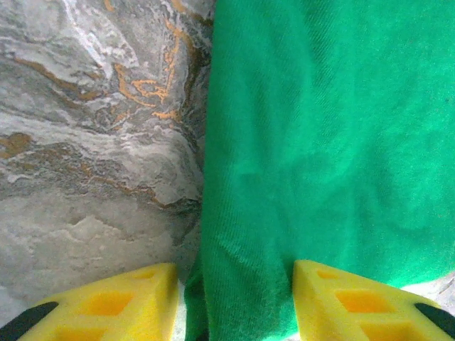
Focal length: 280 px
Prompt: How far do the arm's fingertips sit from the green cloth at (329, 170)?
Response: 55 mm

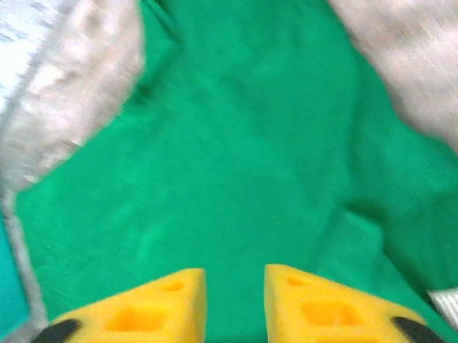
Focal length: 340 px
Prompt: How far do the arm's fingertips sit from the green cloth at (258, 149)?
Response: 163 mm

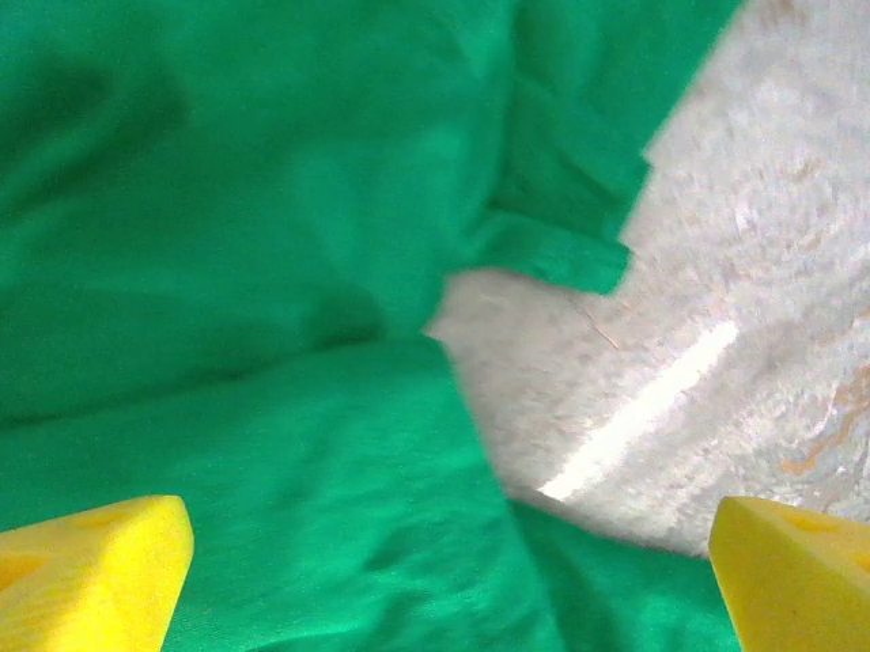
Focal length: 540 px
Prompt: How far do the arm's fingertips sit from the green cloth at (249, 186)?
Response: 87 mm

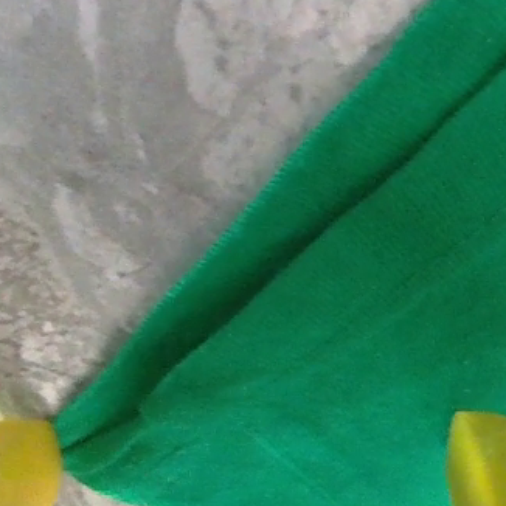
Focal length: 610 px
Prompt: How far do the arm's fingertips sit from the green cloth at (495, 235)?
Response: 48 mm

